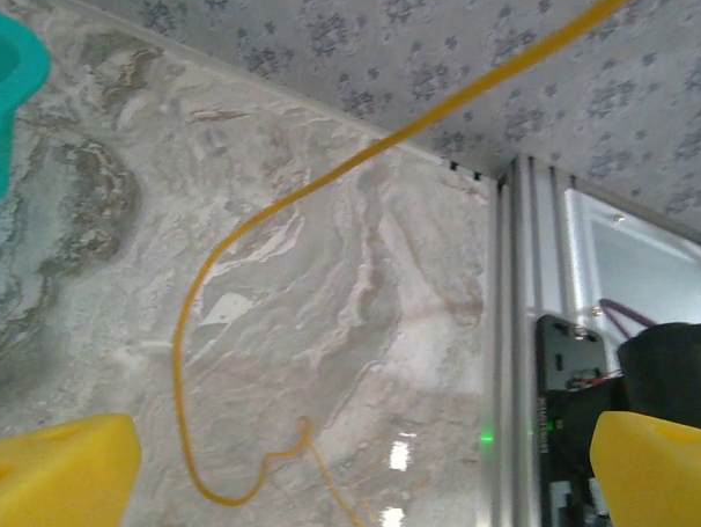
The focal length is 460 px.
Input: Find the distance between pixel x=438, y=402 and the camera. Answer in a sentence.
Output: I'd estimate 33.3 cm.
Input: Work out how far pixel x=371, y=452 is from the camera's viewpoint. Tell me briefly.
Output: 29.8 cm.
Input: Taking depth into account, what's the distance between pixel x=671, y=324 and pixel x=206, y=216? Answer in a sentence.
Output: They're about 31.9 cm apart.
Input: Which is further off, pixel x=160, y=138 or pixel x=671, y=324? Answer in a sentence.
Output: Pixel x=160, y=138, it's more distant.
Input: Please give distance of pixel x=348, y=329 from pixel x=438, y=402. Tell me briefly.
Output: Straight line: 8.6 cm.
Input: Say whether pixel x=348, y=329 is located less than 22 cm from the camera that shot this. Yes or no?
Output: no
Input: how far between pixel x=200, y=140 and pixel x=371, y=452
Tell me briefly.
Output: About 27.9 cm.
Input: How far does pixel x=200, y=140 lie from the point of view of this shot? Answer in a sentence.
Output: I'd say 38.1 cm.
